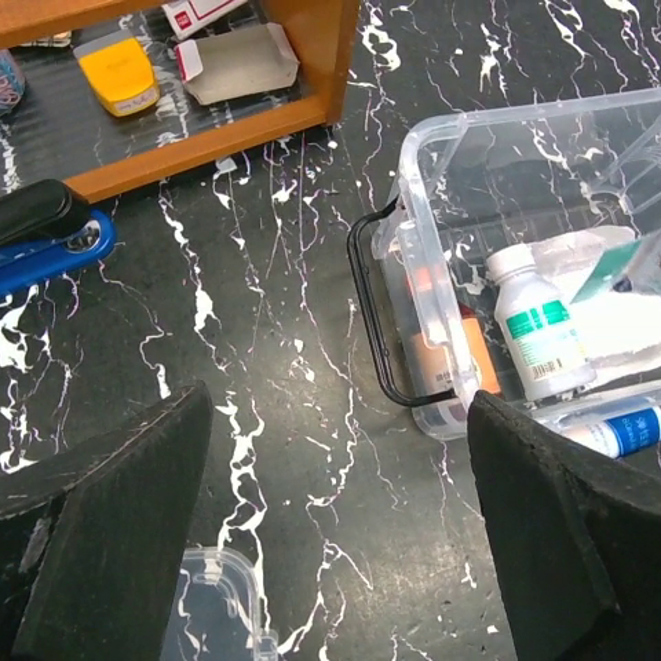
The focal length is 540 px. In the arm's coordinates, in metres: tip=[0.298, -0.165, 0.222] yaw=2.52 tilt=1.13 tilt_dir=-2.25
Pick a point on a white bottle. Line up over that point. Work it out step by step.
White bottle: at (532, 313)
Going straight down, the gripper lands at: (298, 444)
Error right in the image ≈ 0.141 m
Error up in the image ≈ 0.080 m
Image right, in the arm's axes = (cos(yaw), sin(yaw)) = (cos(2.52), sin(2.52)) = (-0.813, 0.582)
Image up, in the arm's axes = (-sin(yaw), cos(yaw)) = (-0.582, -0.813)
Move = error right × image right + error up × image up = 0.141 × (-0.813, 0.582) + 0.080 × (-0.582, -0.813) = (-0.161, 0.017) m
Target = tip + move = (0.298, -0.165) + (-0.161, 0.017) = (0.137, -0.148) m
Length of the move = √((-0.161)² + 0.017²) = 0.162 m
Lined up before the move (within 0.02 m)? 0.162 ≥ 0.02, so no
